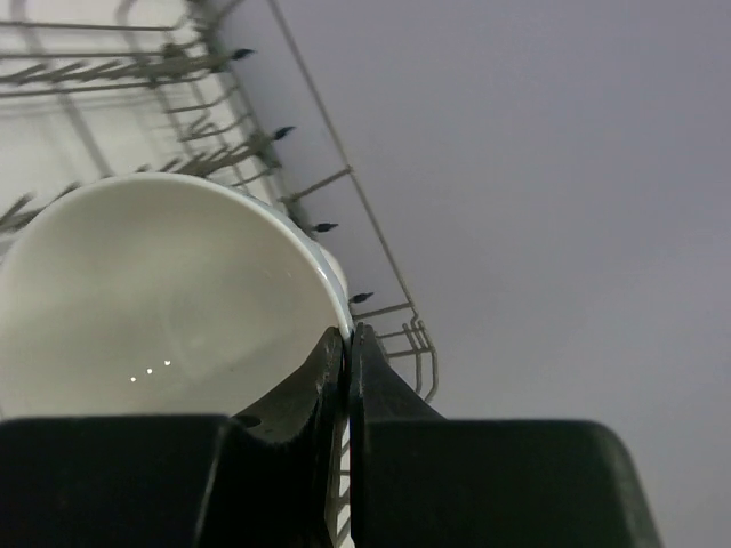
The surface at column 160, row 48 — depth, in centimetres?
44.5cm.

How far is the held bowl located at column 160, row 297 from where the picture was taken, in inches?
6.8in.

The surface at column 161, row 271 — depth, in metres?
0.169m.

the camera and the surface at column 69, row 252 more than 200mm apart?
No.

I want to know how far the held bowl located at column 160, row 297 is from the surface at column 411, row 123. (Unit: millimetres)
374mm.

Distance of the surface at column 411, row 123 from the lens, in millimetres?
481mm.

